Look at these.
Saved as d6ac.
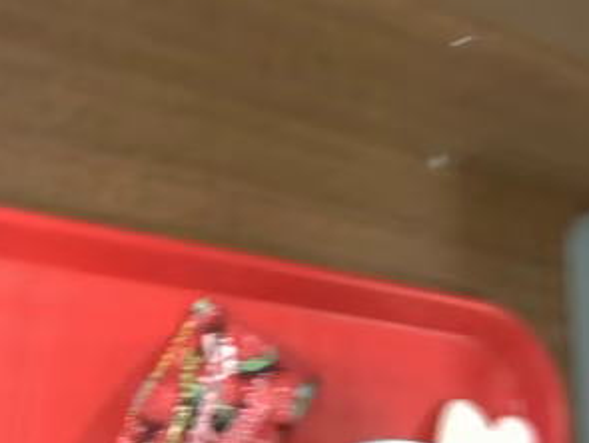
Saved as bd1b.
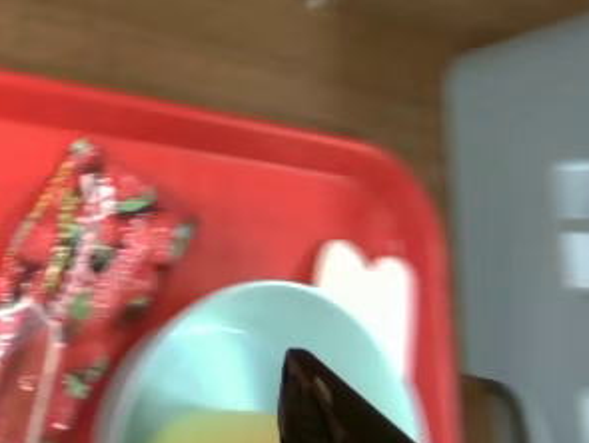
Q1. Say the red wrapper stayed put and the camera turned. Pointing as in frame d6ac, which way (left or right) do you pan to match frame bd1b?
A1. Right

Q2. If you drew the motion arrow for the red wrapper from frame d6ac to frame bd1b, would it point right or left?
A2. Left

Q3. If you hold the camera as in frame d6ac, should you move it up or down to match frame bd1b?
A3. Down

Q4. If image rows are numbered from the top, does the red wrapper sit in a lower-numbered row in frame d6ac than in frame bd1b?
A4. No

